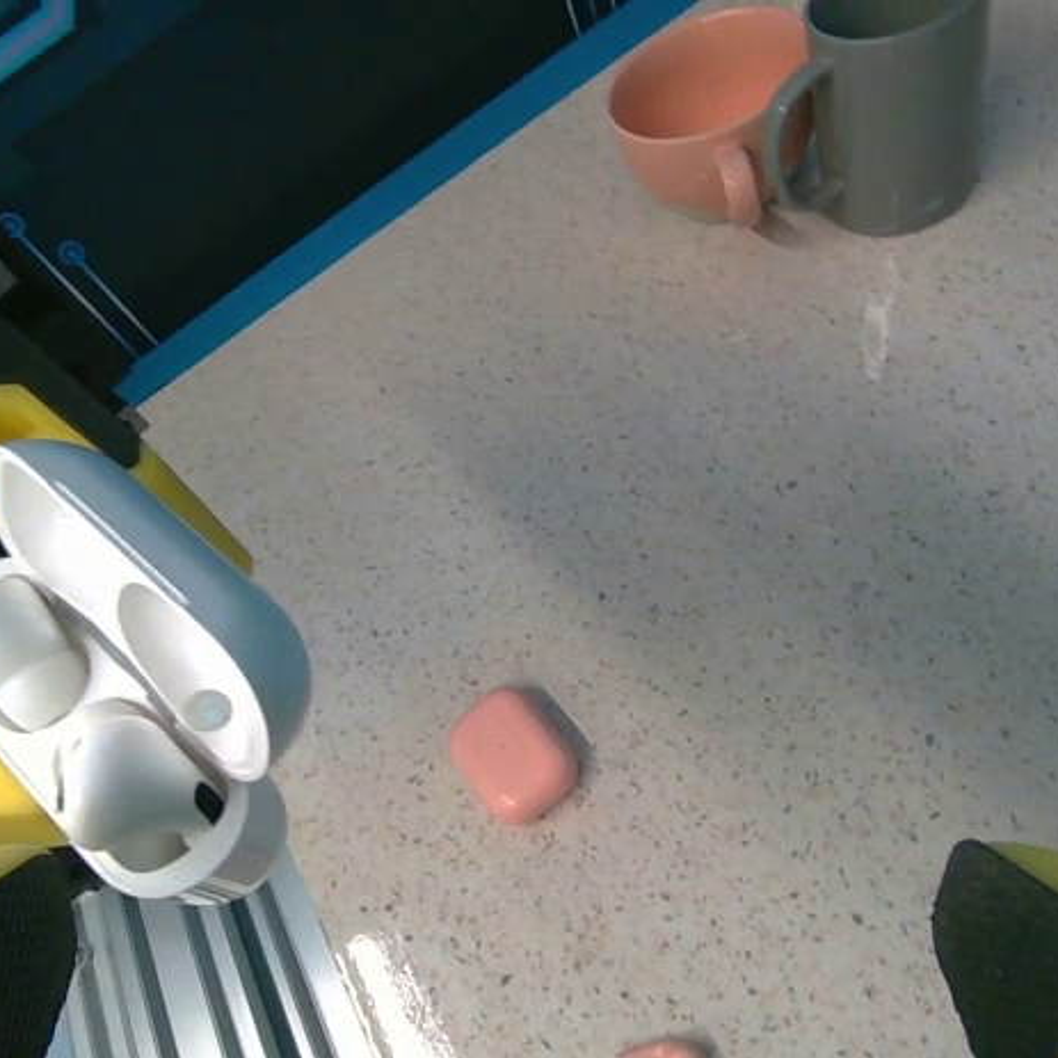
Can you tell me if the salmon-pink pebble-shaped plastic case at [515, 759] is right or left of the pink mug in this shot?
Left.
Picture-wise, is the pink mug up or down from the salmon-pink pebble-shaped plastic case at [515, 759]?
Up.
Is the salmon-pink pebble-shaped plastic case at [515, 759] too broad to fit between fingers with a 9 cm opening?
No.
